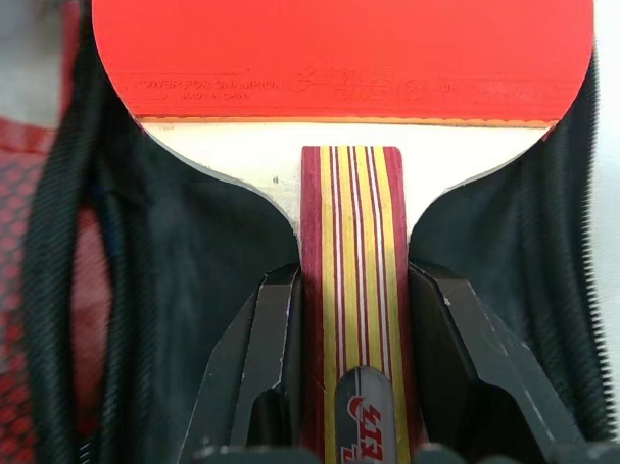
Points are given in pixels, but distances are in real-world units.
Going straight from point <484, 35> to point <497, 288> covers 7 cm.
Point <484, 35> appears at a camera distance of 11 cm.
Point <475, 271> is at a depth of 12 cm.
Point <259, 80> is at a depth of 11 cm.
Measured in 3D, the distance from point <475, 271> to point <484, 45> is 6 cm.
In camera coordinates, point <497, 288> has a depth of 12 cm.
